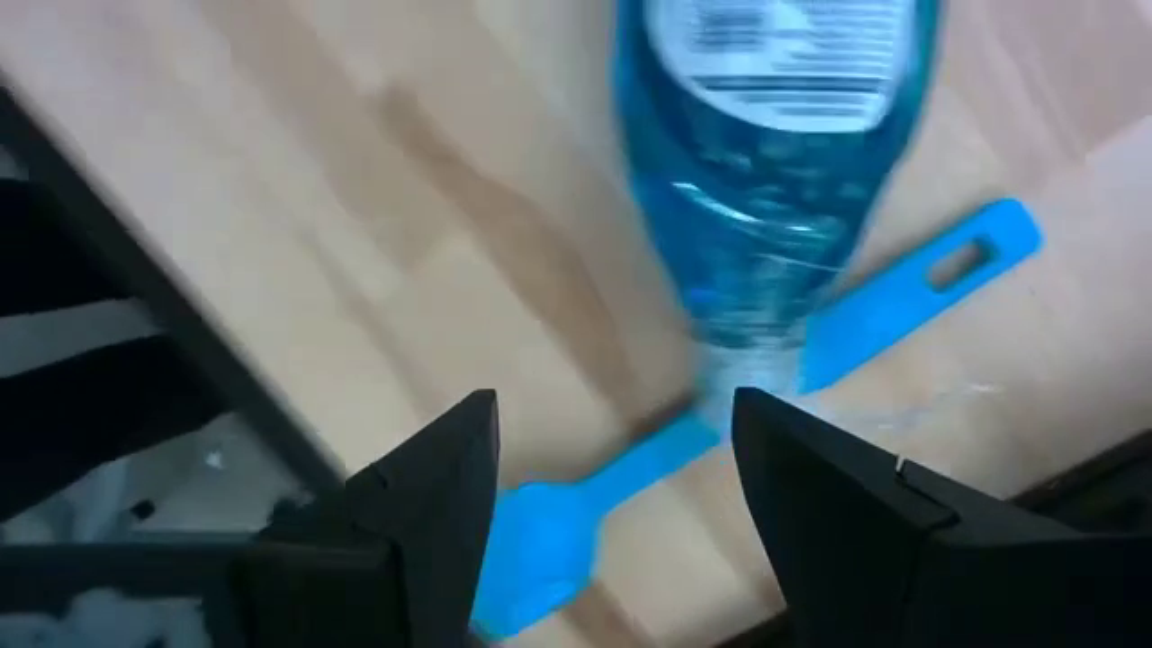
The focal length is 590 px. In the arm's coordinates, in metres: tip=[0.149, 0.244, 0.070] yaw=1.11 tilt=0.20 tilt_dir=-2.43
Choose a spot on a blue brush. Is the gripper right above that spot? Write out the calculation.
Blue brush: pixel (819, 351)
Spot straight below the gripper: (652, 309)
Error right in the picture ~ 0.050 m
Error up in the picture ~ -0.011 m
Picture right, in the arm's axes = (cos(yaw), sin(yaw)) = (cos(1.11), sin(1.11)) = (0.445, 0.896)
Picture up, in the arm's axes = (-sin(yaw), cos(yaw)) = (-0.896, 0.445)
Move = error right * picture right + error up * picture up = 0.050 * (0.445, 0.896) + (-0.011) * (-0.896, 0.445) = (0.032, 0.040) m
New position = tip + move = (0.149, 0.244) + (0.032, 0.040) = (0.181, 0.284) m
Length of the move = sqrt(0.032**2 + 0.040**2) = 0.051 m
Lined up (within 0.02 m)? 0.051 >= 0.02, so no
